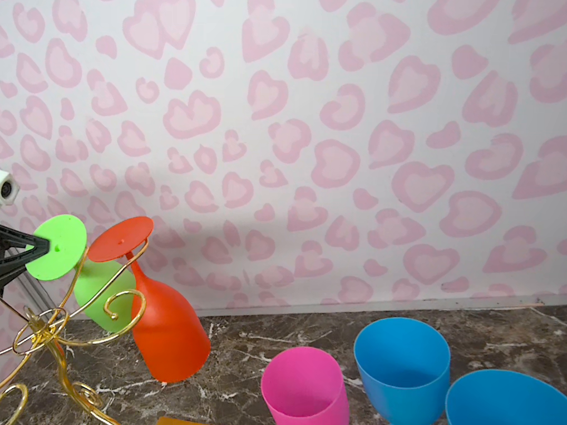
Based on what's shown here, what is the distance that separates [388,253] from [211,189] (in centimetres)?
30.6

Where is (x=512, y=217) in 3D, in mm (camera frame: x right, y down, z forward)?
(297, 11, 608)

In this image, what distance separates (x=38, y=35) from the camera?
563 mm

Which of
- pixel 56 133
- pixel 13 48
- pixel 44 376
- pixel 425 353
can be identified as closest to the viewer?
pixel 425 353

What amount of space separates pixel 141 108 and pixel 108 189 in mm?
181

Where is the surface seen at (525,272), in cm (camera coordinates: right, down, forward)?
(33.6, 8.8, 64.7)

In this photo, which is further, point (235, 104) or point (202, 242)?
point (202, 242)

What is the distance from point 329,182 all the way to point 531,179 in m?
0.241

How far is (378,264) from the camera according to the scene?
0.677 meters

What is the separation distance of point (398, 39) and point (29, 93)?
594 millimetres

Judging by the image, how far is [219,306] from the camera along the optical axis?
79.3 cm

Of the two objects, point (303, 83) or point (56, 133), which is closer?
point (303, 83)

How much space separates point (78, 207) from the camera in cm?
71.8

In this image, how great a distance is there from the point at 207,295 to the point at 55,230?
44.9 cm

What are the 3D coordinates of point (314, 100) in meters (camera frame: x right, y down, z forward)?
(0.036, -0.142, 0.566)

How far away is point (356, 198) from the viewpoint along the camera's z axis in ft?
2.053

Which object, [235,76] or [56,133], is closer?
[235,76]

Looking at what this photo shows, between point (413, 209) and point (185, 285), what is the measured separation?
0.447m

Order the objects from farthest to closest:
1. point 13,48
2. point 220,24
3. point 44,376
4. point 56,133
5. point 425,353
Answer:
point 44,376 > point 56,133 > point 13,48 > point 220,24 > point 425,353

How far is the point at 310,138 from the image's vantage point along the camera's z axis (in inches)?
23.29

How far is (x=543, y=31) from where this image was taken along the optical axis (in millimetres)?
503

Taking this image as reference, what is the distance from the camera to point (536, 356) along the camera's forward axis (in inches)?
21.94

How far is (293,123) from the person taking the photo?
22.97 inches
